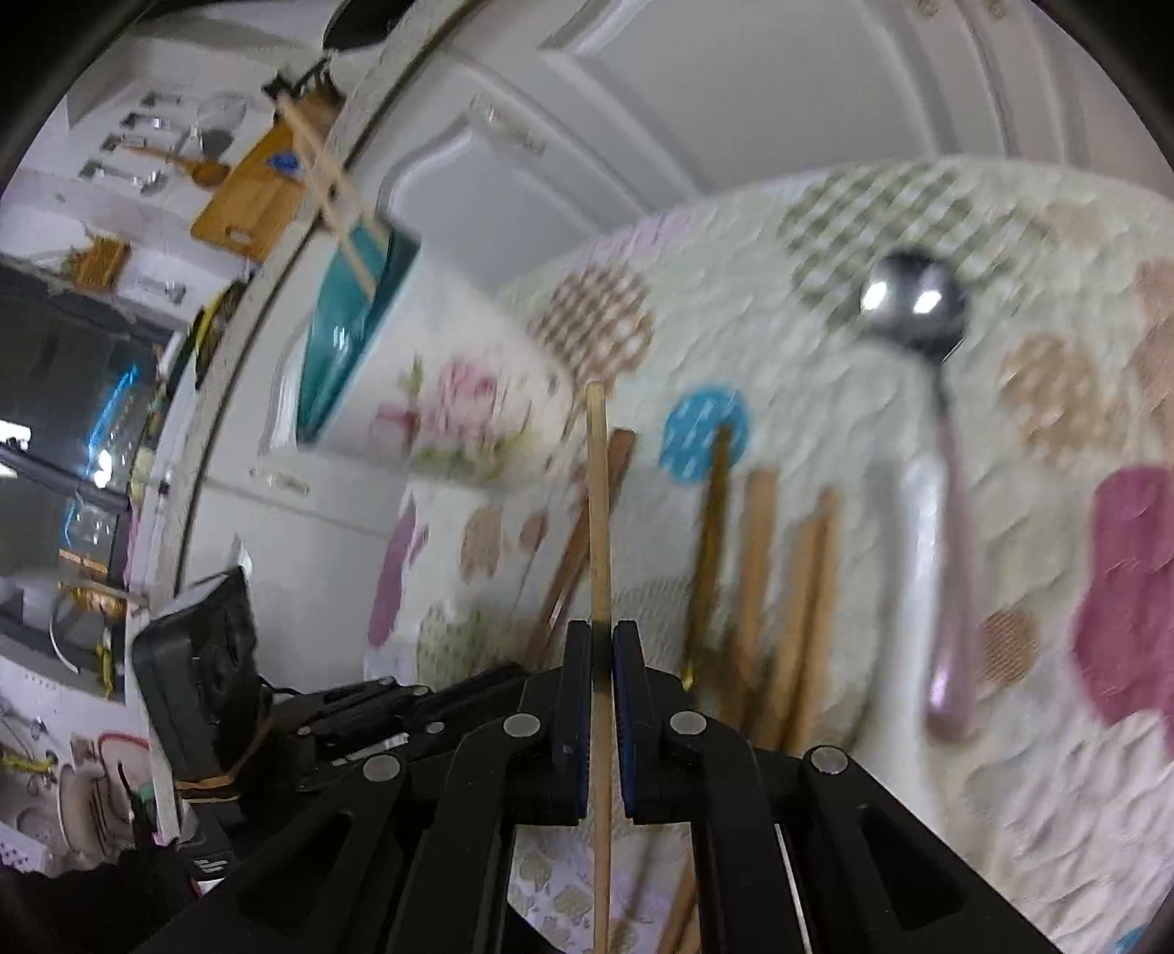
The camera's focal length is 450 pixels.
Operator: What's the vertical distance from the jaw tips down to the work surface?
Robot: roughly 37 millimeters
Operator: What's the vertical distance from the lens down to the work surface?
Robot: roughly 137 millimeters
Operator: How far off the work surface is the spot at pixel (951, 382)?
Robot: roughly 0 millimeters
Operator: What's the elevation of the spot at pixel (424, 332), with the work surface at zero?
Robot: roughly 84 millimeters
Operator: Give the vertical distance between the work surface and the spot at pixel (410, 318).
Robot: roughly 93 millimeters
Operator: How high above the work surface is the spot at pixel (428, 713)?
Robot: roughly 56 millimeters
